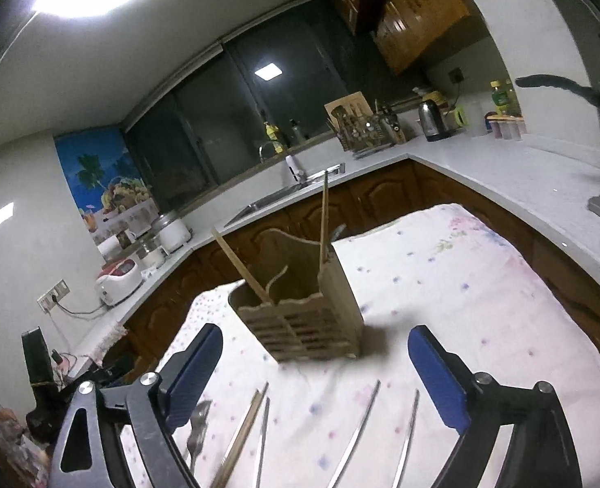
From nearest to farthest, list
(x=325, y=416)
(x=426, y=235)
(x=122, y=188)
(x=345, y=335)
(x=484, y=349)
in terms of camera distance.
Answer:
(x=484, y=349), (x=325, y=416), (x=345, y=335), (x=426, y=235), (x=122, y=188)

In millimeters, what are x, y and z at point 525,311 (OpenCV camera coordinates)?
(278, 80, 208)

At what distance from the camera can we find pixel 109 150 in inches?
68.20

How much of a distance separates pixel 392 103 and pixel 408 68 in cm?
36.9

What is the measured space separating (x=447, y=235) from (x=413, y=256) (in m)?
0.087

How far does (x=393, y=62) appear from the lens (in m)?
1.292

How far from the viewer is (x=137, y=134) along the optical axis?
1.955m

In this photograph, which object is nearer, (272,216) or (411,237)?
(411,237)

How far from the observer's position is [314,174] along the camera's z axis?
1.733m

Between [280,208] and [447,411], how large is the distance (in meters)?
1.316

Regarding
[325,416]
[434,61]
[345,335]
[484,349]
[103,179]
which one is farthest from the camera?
[103,179]

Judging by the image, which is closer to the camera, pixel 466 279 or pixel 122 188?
pixel 466 279

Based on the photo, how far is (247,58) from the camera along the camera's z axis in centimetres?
161.9

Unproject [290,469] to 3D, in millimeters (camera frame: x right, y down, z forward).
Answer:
(-15, 245, 192)

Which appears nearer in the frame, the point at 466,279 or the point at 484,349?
the point at 484,349

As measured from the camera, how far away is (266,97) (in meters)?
1.749

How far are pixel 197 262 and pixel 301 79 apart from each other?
1553 mm

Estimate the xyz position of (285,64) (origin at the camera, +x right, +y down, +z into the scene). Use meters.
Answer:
(-0.133, -1.421, 1.615)

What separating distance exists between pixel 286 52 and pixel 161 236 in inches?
68.28

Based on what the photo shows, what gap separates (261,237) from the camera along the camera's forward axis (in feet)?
4.732

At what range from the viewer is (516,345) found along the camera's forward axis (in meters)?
0.184

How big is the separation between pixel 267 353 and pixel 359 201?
1048 mm

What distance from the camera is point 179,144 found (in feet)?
6.510
